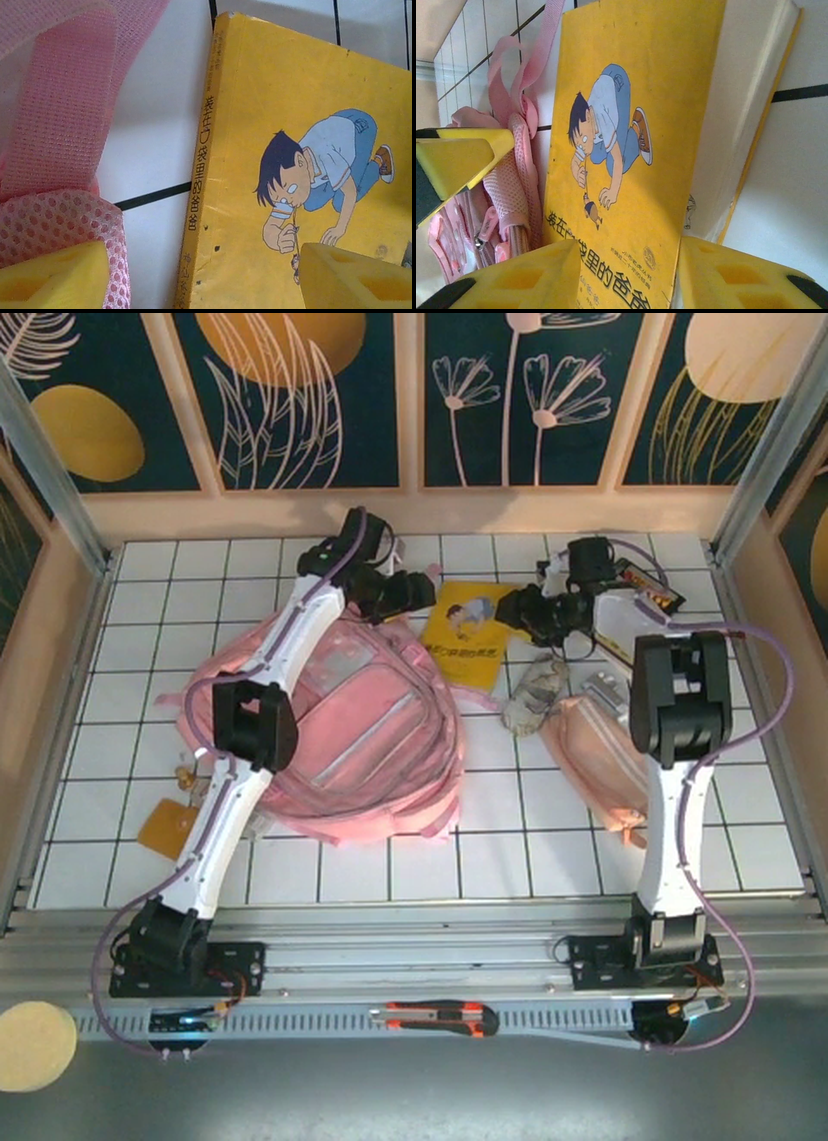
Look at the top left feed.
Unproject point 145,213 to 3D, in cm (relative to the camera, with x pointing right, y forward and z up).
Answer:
(-2.5, 12.5, -2.4)

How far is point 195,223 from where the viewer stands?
0.430 feet

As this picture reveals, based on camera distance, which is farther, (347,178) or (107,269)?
(347,178)

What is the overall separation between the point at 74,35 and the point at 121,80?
0.03m

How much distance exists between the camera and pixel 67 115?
95 millimetres

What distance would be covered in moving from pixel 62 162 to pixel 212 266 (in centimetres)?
7.5

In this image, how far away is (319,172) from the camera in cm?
15.9

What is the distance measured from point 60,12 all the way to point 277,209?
11.9 cm

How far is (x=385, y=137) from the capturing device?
177 mm

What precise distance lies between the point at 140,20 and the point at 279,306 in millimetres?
147

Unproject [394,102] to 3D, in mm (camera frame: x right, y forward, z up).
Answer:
(108, 176, 30)

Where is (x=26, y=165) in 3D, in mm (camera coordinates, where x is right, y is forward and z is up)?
(-55, 91, -3)

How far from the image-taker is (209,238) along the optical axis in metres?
0.13

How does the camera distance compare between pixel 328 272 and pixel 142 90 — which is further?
pixel 142 90

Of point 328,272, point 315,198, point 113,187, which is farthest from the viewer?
point 315,198

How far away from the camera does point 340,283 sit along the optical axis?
0.237 feet

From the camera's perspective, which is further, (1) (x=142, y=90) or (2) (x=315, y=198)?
(2) (x=315, y=198)

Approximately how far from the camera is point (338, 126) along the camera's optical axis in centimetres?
16.0

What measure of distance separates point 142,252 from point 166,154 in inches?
1.63

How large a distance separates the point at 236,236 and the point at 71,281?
0.08 meters

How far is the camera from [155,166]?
4.97 inches

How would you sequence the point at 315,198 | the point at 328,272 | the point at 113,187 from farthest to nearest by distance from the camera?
the point at 315,198 → the point at 113,187 → the point at 328,272

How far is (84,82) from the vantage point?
3.78 inches
